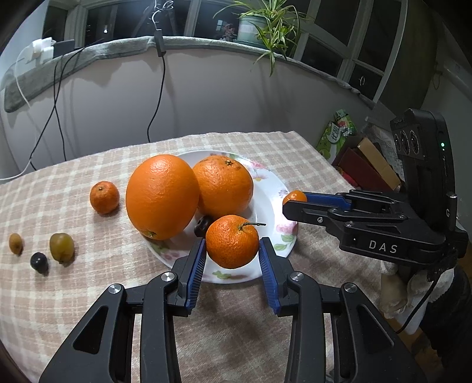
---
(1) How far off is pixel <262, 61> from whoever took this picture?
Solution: The depth at pixel <262, 61> is 39.1 cm.
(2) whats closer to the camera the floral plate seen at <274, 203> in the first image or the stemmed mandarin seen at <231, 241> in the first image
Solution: Out of the floral plate seen at <274, 203> in the first image and the stemmed mandarin seen at <231, 241> in the first image, closest to the camera is the stemmed mandarin.
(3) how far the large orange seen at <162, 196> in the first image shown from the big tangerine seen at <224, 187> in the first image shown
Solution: The large orange seen at <162, 196> in the first image shown and the big tangerine seen at <224, 187> in the first image shown are 6.4 cm apart.
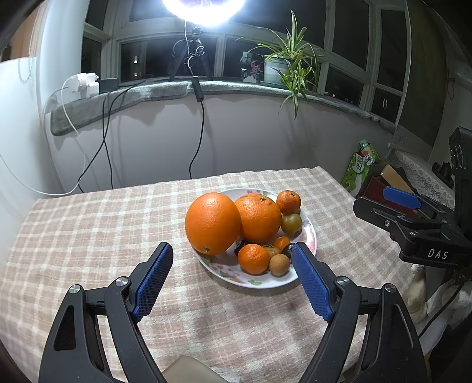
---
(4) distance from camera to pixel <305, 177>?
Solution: Pixel <305, 177> lies at roughly 43.0 cm from the camera.
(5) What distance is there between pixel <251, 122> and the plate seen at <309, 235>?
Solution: Measured in 3D, the distance from pixel <251, 122> to the plate seen at <309, 235> is 37.9 cm.
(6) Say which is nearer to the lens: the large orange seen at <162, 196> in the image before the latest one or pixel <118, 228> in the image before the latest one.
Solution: Looking at the large orange seen at <162, 196> in the image before the latest one and pixel <118, 228> in the image before the latest one, the camera sits closer to the large orange seen at <162, 196> in the image before the latest one.
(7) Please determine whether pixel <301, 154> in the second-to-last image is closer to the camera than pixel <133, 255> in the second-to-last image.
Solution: no
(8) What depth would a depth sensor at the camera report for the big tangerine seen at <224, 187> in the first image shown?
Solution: The z-distance from the camera to the big tangerine seen at <224, 187> in the first image shown is 16.9 cm.
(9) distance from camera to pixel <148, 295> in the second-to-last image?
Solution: The range from the camera to pixel <148, 295> in the second-to-last image is 6.2 cm.
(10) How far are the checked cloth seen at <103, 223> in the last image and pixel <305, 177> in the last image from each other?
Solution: The distance from the checked cloth seen at <103, 223> in the last image to pixel <305, 177> in the last image is 45.3 cm.
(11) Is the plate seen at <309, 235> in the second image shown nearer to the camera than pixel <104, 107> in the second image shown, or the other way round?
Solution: For pixel <104, 107> in the second image shown versus the plate seen at <309, 235> in the second image shown, closer to the camera is the plate seen at <309, 235> in the second image shown.
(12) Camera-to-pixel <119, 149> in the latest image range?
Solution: Pixel <119, 149> in the latest image sits 42.5 cm from the camera.
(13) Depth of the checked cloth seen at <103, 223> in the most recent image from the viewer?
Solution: The z-distance from the camera to the checked cloth seen at <103, 223> in the most recent image is 25.1 cm.
